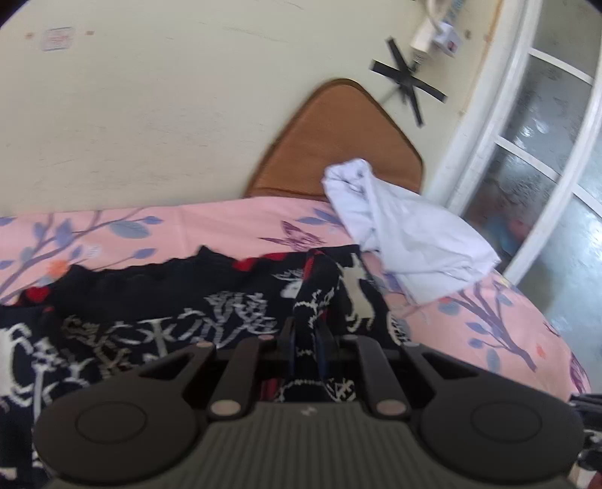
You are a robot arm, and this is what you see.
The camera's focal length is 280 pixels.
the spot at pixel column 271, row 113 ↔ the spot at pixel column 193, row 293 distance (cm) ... 24.9
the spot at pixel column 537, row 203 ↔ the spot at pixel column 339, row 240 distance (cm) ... 50.2
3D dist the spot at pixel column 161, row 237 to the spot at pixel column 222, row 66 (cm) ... 20.3
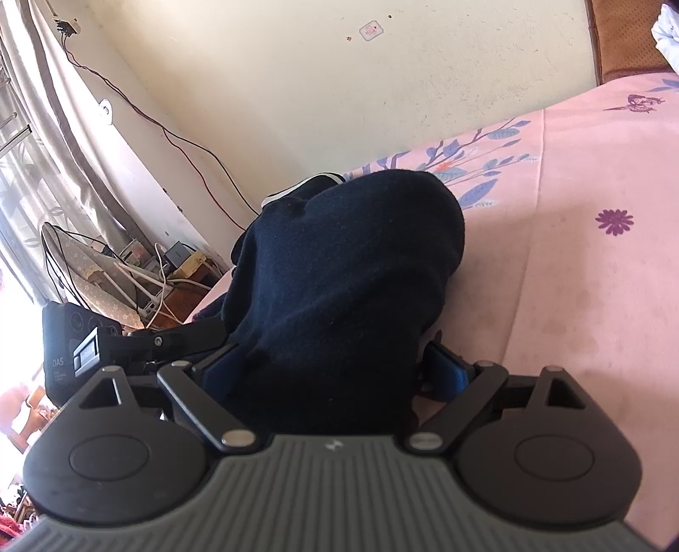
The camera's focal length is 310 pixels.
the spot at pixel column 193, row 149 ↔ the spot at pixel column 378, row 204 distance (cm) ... 77.6
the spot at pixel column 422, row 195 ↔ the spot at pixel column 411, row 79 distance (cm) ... 36.5
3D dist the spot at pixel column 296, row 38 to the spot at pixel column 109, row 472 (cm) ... 57.3
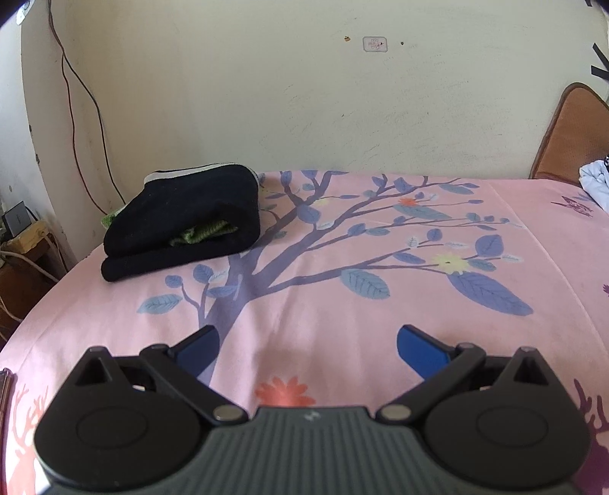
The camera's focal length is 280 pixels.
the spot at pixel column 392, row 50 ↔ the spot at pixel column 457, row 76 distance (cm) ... 10.2
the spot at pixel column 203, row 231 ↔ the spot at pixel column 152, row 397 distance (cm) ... 22.8
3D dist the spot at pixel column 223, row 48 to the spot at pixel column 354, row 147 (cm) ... 26.2
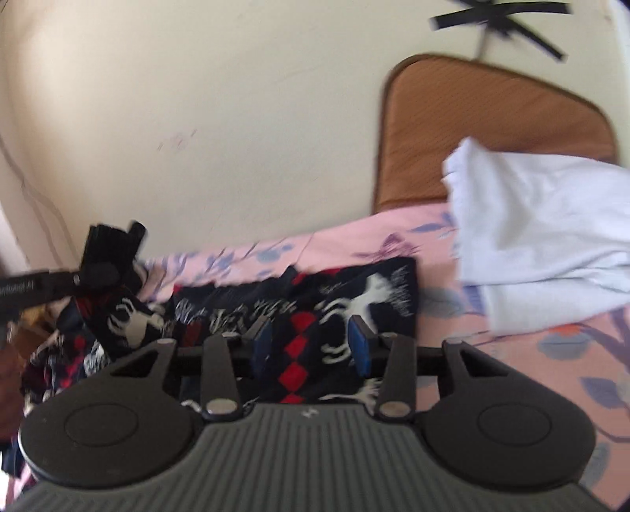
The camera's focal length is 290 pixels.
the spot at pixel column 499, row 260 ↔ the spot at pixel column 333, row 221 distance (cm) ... 25.6
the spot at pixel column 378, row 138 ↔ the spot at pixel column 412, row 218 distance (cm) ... 10.8
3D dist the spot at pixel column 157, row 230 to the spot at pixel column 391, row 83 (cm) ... 49.0
